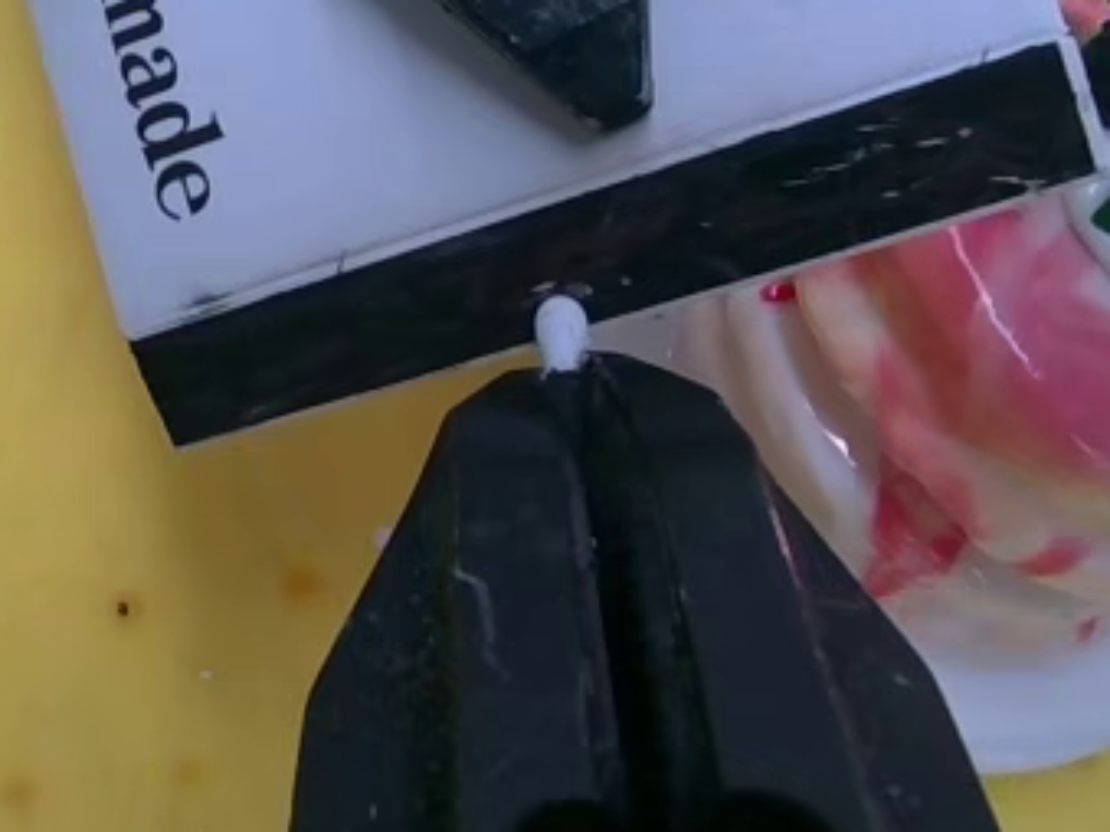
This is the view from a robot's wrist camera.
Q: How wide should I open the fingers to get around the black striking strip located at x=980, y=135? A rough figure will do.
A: It measures about 1 centimetre.
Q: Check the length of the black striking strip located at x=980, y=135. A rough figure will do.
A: around 8 centimetres
